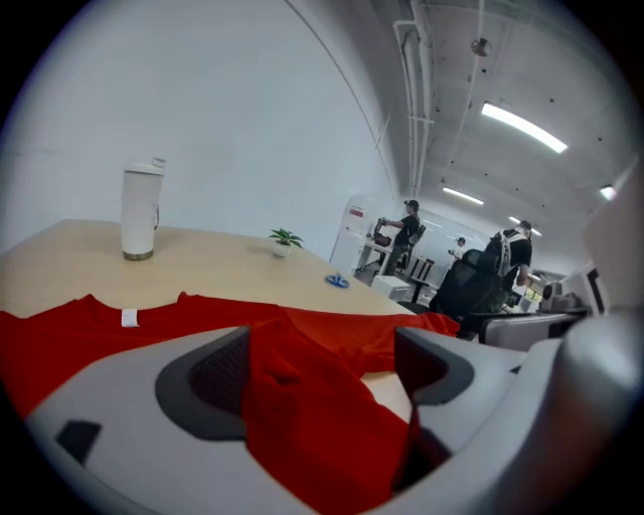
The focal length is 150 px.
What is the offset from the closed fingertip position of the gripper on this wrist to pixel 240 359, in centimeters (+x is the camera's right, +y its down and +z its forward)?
(-6.6, 1.8, -2.4)

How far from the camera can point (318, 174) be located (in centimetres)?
112.7

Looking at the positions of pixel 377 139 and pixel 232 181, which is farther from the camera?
pixel 377 139

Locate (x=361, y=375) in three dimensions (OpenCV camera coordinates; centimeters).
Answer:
(4.4, 14.1, 14.9)

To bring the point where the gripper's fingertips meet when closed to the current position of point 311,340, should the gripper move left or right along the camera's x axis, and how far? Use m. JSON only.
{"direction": "left", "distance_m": 0.024}

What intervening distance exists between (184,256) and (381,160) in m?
2.75

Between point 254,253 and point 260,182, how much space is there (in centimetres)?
53.0

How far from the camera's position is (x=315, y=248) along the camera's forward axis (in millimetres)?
1546

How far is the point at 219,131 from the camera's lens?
1.521 feet

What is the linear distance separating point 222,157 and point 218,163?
3.4 cm

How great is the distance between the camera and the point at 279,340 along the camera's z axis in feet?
0.52

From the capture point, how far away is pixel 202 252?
323 millimetres

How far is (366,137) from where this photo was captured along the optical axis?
148.5 centimetres

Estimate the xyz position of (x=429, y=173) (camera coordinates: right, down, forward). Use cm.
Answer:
(338.9, -268.3, 398.9)

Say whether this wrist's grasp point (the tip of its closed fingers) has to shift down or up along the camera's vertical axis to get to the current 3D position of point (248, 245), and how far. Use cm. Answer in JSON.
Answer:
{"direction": "up", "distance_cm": 8.9}

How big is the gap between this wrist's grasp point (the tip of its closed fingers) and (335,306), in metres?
0.21

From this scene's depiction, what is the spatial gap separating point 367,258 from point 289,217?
299.1 centimetres

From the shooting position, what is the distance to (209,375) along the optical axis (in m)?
0.05

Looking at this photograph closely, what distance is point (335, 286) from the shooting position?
0.41 meters

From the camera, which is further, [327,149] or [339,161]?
[339,161]

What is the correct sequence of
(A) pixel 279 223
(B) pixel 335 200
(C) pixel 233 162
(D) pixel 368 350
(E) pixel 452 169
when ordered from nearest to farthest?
(D) pixel 368 350
(C) pixel 233 162
(A) pixel 279 223
(B) pixel 335 200
(E) pixel 452 169

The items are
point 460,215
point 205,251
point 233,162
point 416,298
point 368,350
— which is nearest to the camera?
point 368,350

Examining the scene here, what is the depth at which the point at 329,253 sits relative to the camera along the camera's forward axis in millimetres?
1868

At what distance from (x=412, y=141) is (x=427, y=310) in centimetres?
270.9

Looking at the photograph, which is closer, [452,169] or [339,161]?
[339,161]

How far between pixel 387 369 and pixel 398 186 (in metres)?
4.88

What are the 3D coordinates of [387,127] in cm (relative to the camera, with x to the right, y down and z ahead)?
(100.1, -203.8, 186.5)
